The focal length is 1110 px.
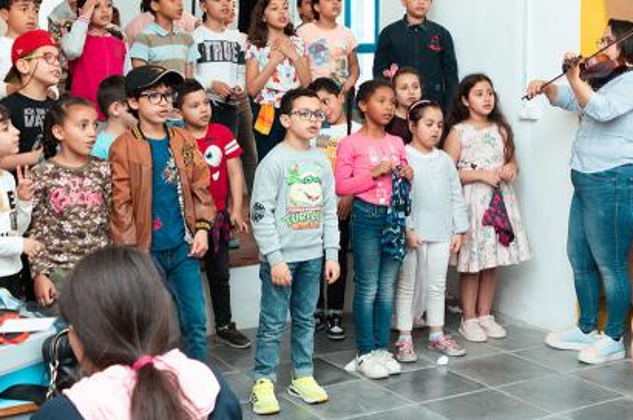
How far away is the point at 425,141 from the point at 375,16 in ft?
7.09

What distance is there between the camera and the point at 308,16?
21.5 feet

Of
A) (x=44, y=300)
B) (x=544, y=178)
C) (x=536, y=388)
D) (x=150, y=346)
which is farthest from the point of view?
(x=544, y=178)

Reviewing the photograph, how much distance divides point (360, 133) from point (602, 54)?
1268 mm

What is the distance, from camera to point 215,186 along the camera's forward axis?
15.4 feet

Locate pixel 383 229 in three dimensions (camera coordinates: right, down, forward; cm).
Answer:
(29, 8, 481)

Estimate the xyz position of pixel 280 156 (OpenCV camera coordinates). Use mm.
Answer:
(-142, -208, 4321)

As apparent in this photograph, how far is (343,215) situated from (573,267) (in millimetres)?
1160

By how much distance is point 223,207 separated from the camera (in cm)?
478

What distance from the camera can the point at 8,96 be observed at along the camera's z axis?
4.55 metres

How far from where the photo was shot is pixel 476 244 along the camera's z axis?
5.47m

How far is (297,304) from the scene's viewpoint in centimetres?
450

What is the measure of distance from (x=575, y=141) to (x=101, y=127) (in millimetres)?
2270

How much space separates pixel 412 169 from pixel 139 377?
134 inches

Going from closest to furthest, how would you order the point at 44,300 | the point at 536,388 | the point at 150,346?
the point at 150,346 < the point at 44,300 < the point at 536,388

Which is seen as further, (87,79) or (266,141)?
(266,141)

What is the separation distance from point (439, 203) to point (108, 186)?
1752 millimetres

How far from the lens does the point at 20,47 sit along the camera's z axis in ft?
15.0

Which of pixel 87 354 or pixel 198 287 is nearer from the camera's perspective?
pixel 87 354

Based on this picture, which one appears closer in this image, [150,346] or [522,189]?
[150,346]

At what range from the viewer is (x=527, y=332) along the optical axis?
5728mm

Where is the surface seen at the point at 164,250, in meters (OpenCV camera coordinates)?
(-0.57, 0.15, 4.15)

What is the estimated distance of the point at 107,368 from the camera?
1.86m
